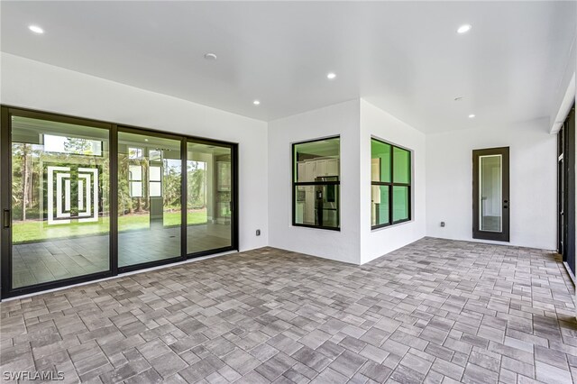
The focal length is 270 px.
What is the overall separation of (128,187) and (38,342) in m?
2.45

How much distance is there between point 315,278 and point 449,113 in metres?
4.42

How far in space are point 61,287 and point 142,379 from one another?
268cm

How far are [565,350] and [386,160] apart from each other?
4.28 m

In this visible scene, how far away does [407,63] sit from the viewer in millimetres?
3434

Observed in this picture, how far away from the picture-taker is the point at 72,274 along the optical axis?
12.5 feet

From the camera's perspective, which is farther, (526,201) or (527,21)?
(526,201)

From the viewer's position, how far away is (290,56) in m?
3.28

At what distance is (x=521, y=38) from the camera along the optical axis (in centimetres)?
286

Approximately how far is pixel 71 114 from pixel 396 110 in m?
5.46

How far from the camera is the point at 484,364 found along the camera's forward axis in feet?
6.77

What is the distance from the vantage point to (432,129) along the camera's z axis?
23.1 feet

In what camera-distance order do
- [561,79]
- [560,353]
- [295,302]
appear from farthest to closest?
[561,79]
[295,302]
[560,353]

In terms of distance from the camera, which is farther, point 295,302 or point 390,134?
point 390,134

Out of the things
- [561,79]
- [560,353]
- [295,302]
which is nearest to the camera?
[560,353]

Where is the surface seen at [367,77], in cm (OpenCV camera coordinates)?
(113, -164, 386)

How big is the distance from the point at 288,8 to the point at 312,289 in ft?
10.5

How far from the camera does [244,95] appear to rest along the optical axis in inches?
181

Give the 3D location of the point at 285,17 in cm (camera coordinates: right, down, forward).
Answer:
(-3, -165, 255)

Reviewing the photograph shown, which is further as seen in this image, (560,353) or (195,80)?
(195,80)

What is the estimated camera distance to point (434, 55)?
3.23m

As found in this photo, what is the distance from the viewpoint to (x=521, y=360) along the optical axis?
2.12 meters

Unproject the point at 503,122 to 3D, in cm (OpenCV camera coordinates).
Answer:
(507, -165, 637)
